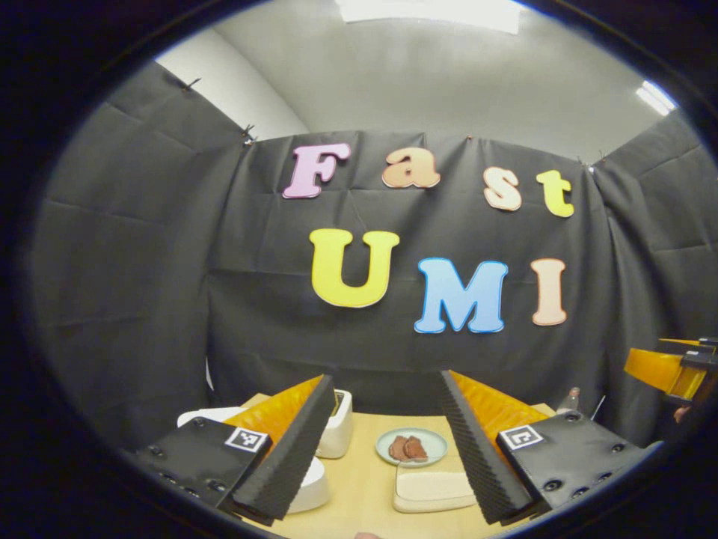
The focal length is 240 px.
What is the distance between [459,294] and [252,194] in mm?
1120

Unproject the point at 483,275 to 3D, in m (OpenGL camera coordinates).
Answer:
(0.483, -0.024, -0.839)

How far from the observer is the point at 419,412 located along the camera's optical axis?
81.1 cm

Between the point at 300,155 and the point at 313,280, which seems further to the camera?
the point at 300,155

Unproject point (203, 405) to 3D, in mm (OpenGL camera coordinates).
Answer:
(-804, -753, -817)

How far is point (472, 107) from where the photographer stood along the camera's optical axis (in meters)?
1.65

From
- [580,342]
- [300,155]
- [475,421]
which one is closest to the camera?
[475,421]

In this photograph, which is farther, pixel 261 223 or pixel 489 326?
pixel 261 223

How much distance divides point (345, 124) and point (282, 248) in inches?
90.78

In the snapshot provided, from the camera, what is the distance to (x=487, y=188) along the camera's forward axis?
2.896 ft

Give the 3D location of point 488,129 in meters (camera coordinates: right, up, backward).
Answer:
(1.341, 1.740, -1.884)

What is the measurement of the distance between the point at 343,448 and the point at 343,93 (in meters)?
2.96

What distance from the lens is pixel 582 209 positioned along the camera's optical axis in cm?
70.8

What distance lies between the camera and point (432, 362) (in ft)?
2.73

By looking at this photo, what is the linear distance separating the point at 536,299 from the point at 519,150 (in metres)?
0.85

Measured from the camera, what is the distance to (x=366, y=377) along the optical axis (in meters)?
0.87

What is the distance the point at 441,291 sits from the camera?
0.87 metres

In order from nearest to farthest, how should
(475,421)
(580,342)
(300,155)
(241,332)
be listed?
(475,421), (580,342), (241,332), (300,155)

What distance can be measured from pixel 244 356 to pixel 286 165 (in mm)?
1084

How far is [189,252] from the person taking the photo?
903 mm

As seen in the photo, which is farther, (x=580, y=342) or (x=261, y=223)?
(x=261, y=223)

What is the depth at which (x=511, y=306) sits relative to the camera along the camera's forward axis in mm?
786

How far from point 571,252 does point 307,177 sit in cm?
127.4
